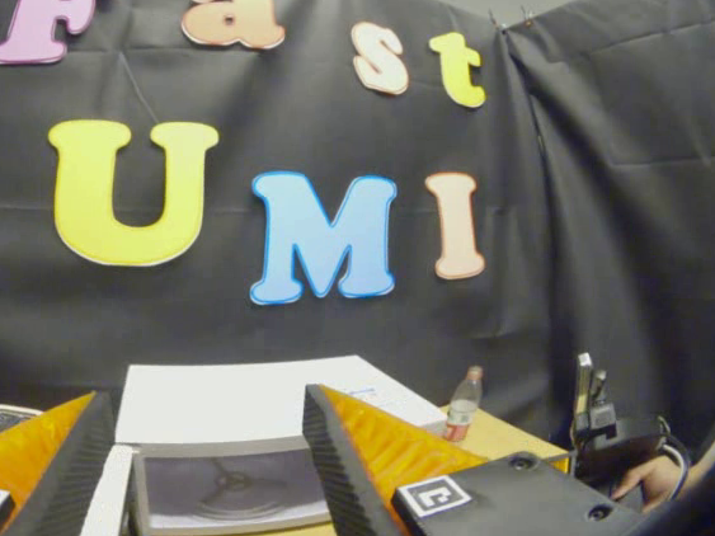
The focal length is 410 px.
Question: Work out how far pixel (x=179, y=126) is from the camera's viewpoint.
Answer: That's 71.4 cm.

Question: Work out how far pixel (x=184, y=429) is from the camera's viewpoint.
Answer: That's 42.5 cm.

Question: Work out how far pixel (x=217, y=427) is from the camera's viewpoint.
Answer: That's 44.5 cm.

